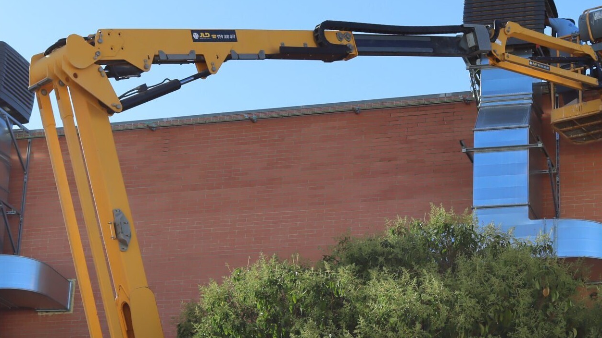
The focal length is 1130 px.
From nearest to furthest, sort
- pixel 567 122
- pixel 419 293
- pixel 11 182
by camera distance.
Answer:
1. pixel 419 293
2. pixel 567 122
3. pixel 11 182

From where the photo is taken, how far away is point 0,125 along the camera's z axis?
77.3 ft

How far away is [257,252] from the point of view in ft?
73.1

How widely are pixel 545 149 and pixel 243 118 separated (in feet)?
20.7

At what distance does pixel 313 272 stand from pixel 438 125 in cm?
722

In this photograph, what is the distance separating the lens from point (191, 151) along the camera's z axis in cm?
2357

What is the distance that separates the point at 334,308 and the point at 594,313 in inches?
142

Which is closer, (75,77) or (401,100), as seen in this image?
(75,77)

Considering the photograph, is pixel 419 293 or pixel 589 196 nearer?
pixel 419 293

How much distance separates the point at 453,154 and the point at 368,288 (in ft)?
23.8

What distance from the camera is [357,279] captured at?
15.5m

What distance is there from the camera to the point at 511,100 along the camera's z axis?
2059 centimetres

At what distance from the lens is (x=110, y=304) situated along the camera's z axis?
14.6 m

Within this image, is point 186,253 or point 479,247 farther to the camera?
point 186,253

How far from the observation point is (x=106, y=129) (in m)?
15.3

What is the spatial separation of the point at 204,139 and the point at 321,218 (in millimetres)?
3194

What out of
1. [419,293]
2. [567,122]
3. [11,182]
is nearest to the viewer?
[419,293]

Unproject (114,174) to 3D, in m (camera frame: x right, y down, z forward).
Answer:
(-2.49, 0.07, 15.07)

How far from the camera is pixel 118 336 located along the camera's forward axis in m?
14.5

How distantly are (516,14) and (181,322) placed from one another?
27.5 feet

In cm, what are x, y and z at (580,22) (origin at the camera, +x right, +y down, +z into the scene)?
(500, -263, 2008)

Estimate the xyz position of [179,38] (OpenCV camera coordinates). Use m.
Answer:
(-1.70, -1.83, 15.73)

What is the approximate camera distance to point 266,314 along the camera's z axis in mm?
15575
